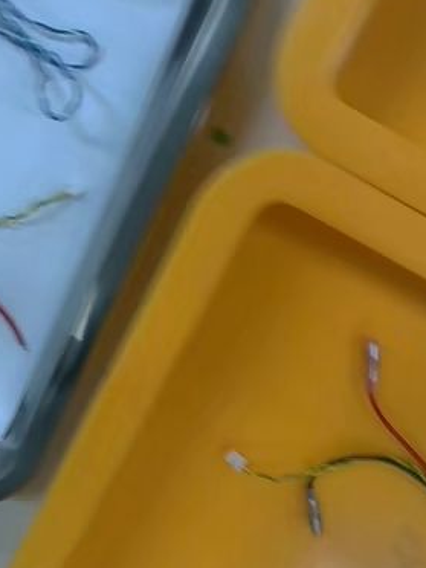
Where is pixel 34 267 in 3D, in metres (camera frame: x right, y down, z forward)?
(-0.074, -0.006, 0.250)

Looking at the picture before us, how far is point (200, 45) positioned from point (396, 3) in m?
0.075

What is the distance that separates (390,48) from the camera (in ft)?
0.733

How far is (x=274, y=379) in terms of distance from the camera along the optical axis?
25.3cm

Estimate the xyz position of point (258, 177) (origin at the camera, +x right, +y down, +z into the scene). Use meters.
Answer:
(0.013, -0.030, 0.172)

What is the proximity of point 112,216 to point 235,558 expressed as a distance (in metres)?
0.165

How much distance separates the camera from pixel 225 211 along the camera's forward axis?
174 mm

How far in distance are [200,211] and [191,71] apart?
0.057 metres

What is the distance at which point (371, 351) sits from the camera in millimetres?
243

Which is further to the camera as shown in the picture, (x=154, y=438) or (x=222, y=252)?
(x=154, y=438)

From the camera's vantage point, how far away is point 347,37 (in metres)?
0.162

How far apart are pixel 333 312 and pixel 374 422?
0.168 ft

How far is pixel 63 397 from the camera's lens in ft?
0.775

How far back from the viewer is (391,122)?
229 mm

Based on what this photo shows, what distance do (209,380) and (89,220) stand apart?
8.3cm

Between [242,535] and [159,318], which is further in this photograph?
[242,535]

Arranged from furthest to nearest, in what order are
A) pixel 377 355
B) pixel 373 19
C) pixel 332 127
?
pixel 377 355, pixel 373 19, pixel 332 127

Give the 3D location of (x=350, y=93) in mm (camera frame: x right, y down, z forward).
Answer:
(51, -70, 227)

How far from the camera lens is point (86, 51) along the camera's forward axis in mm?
229

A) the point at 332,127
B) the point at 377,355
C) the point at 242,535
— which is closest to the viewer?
the point at 332,127

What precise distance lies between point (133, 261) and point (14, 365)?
3.21 inches

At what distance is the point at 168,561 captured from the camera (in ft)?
0.908
